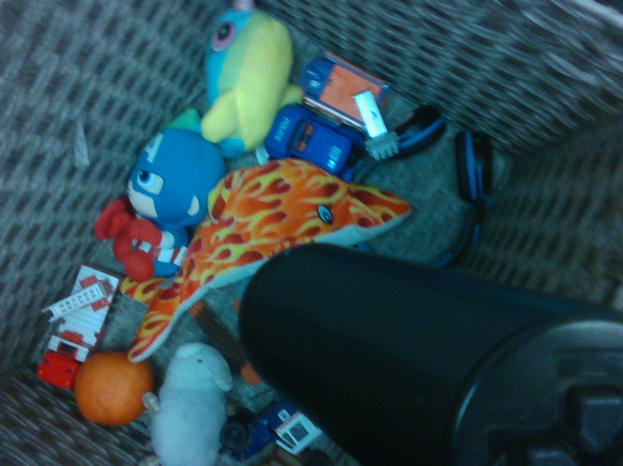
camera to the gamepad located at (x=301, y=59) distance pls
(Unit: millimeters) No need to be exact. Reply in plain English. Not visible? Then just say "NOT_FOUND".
NOT_FOUND

Which is more close to camera, the spot at pixel (x=567, y=212) or the orange ball? Reply in plain English. Not visible? Then just say "NOT_FOUND".
Pretty sure it's the spot at pixel (x=567, y=212).

Looking at this photo, what's the depth of the spot at pixel (x=176, y=122) in millimeters? No need to be exact. Reply in plain English.
649 millimetres or so.

Locate a flame-patterned plush and estimate the distance from the camera (millimeters). Not visible? Then just say "NOT_FOUND".
(x=273, y=221), 604 millimetres

Let me know the depth of the spot at pixel (x=154, y=154). (Unit: millimeters) No need to be exact. Reply in plain English.
603 millimetres, roughly.

